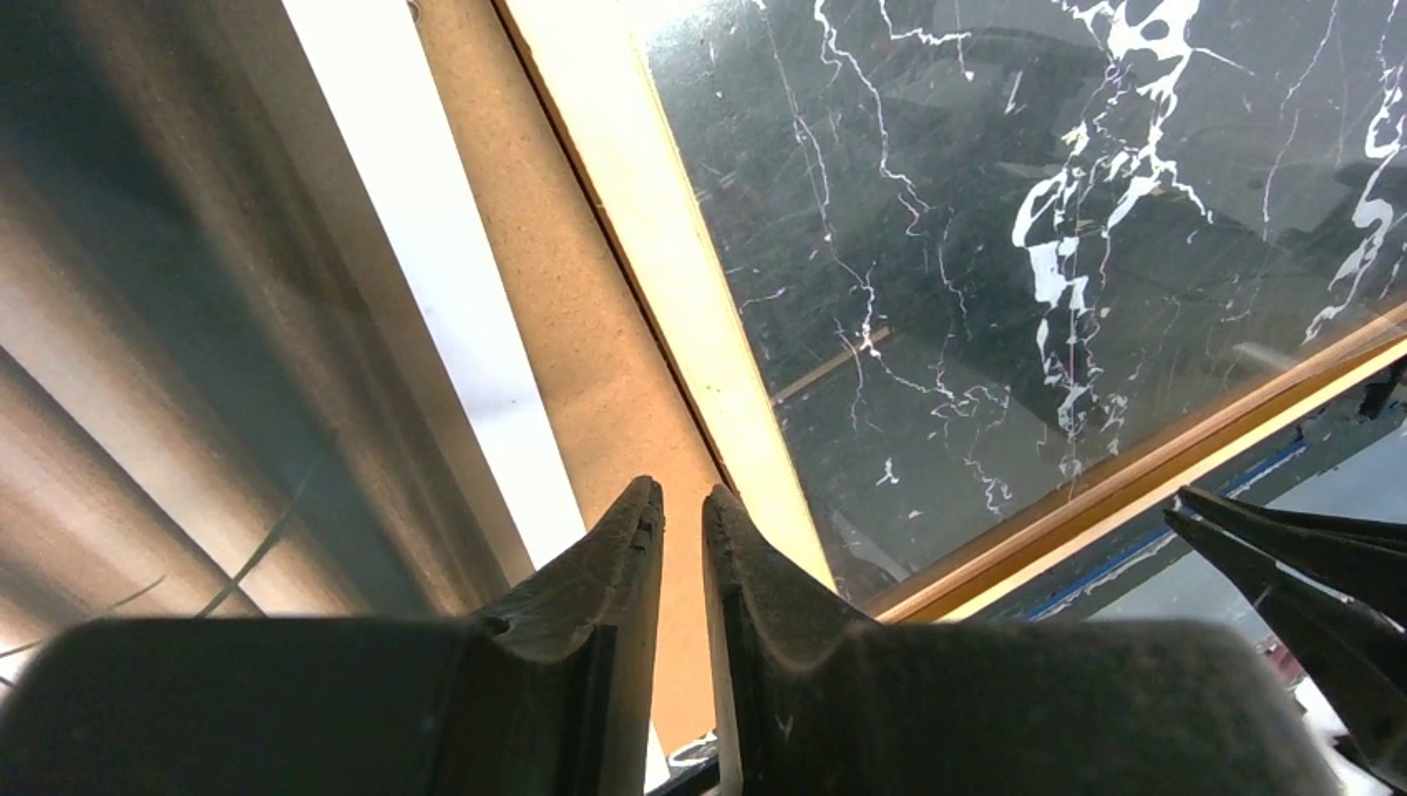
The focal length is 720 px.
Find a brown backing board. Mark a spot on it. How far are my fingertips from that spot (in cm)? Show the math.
Where the fingertips would meet: pixel (679, 490), depth ~ 14.9 cm
Brown backing board: pixel (581, 299), depth ~ 15.4 cm
Forward = object depth - fingertip depth = 15.4 - 14.9 = 0.5 cm
Right of the fingertips ~ -2.1 cm
Down from the fingertips ~ -4.0 cm
Straight-line distance = sqrt(forward**2 + right**2 + down**2) = sqrt(0.5**2 + (-2.1)**2 + (-4.0)**2) = 4.5 cm
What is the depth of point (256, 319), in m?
0.130
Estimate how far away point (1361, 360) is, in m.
0.328
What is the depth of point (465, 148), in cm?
12.6
